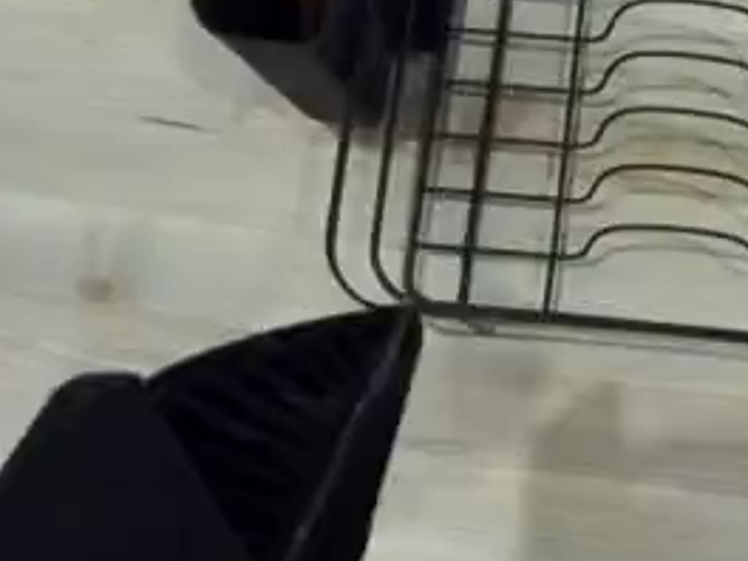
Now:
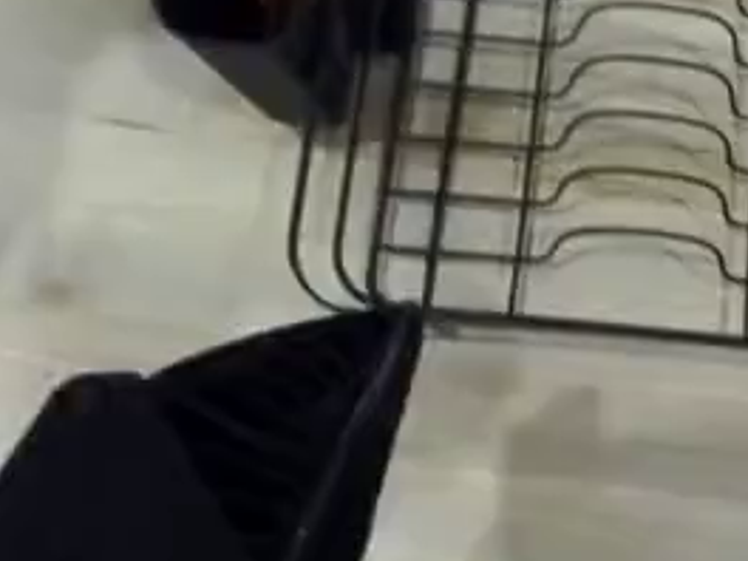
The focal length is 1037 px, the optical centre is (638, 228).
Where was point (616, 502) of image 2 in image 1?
[650, 500]
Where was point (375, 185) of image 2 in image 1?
[411, 183]
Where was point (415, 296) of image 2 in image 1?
[451, 293]
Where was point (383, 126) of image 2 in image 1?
[420, 123]
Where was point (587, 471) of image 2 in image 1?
[622, 468]
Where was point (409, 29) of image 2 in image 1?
[444, 27]
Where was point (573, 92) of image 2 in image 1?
[607, 88]
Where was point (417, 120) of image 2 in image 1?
[453, 118]
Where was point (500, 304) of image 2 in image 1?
[535, 302]
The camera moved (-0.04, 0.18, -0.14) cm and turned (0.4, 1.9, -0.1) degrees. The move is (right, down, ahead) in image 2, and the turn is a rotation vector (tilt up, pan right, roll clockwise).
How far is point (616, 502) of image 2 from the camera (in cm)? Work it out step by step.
Same point in image 1: (650, 500)
Lens distortion: small
Without the rotation = (650, 500) rotated by (-0.4, -1.9, 0.1) degrees = (615, 508)
Parallax in y = 508 − 502 = 6 px, too small to triangulate
Estimated depth ≈ 47.4 cm
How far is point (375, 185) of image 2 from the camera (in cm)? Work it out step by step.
Same point in image 1: (411, 183)
Lens distortion: small
Without the rotation = (411, 183) rotated by (-0.4, -1.9, 0.1) degrees = (375, 189)
Parallax in y = 189 − 185 = 4 px, too small to triangulate
Estimated depth ≈ 49.8 cm
